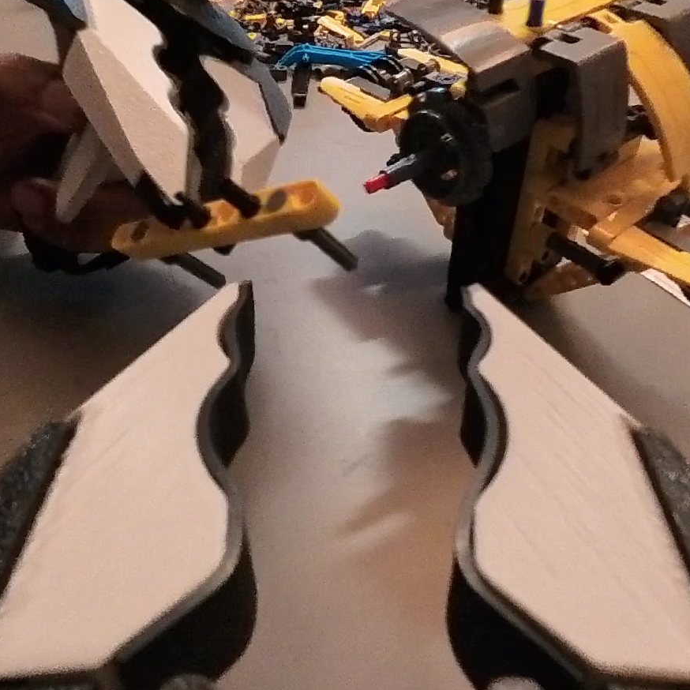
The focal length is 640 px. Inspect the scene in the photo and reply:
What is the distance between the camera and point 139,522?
0.08m

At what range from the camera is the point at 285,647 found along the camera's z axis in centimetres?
18.0

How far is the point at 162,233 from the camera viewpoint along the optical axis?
0.16 meters

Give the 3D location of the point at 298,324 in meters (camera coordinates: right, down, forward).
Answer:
(-0.020, -0.008, 0.278)

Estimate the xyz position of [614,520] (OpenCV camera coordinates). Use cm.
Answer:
(3.3, 2.2, 7.7)

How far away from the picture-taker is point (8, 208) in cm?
27.6

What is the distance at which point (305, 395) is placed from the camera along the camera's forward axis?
0.25 m

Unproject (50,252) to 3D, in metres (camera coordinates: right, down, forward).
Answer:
(-0.127, -0.039, 0.279)

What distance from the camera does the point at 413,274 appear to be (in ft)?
1.00

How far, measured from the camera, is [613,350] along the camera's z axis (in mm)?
267

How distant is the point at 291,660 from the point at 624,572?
0.436 ft

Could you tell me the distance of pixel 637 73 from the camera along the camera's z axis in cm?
19.6

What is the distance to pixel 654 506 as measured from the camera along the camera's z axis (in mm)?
79
